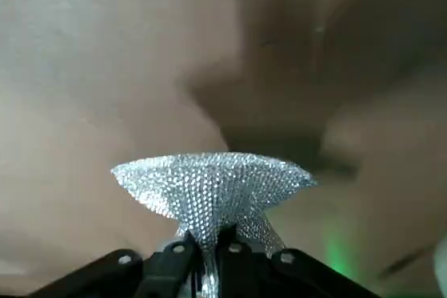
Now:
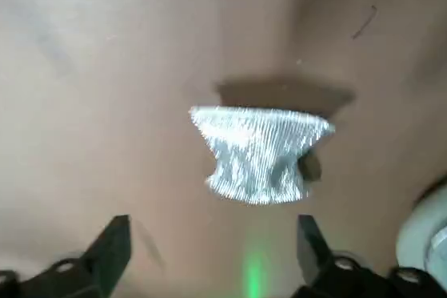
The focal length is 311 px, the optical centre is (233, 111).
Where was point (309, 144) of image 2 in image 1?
moved
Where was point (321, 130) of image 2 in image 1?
moved
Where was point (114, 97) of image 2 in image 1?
[42, 95]
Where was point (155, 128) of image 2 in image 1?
[113, 133]
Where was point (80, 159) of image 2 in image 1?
[25, 172]
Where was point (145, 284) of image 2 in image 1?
hidden
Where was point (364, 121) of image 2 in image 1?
[420, 115]
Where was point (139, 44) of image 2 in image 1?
[54, 11]
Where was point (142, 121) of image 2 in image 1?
[93, 125]
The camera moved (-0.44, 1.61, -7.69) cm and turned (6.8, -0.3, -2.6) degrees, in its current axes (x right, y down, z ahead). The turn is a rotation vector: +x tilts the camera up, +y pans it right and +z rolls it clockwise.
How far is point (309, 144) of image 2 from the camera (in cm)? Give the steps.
Same point in image 1: it moved, so can't triangulate
Depth ≈ 21.0 cm
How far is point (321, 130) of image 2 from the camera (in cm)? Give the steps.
Same point in image 1: it moved, so can't triangulate
Depth ≈ 19.8 cm
